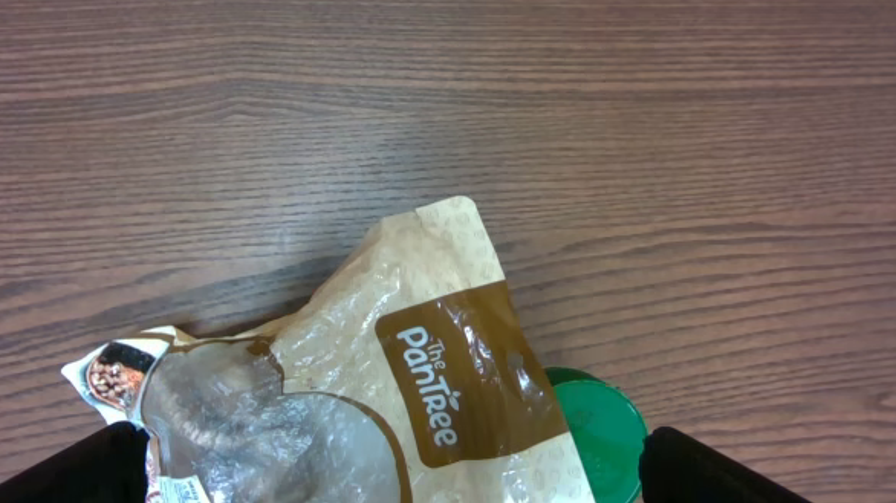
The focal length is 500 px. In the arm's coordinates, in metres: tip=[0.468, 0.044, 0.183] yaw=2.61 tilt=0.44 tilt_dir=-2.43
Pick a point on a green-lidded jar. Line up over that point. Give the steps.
Green-lidded jar: at (604, 421)
Spot straight below the gripper: (364, 346)
Offset right in the image ≈ 0.100 m
Offset up in the image ≈ -0.030 m
Image right, in the arm's axes = (cos(yaw), sin(yaw)) = (cos(2.61), sin(2.61)) = (-0.862, 0.507)
Image up, in the arm's axes = (-sin(yaw), cos(yaw)) = (-0.507, -0.862)
Move = offset right × image right + offset up × image up = 0.100 × (-0.862, 0.507) + (-0.030) × (-0.507, -0.862) = (-0.071, 0.077) m
Target = tip + move = (0.468, 0.044) + (-0.071, 0.077) = (0.397, 0.121) m
Distance to move = √((-0.071)² + 0.077²) = 0.105 m
Lined up before the move (within 0.02 m)? 0.105 ≥ 0.02, so no
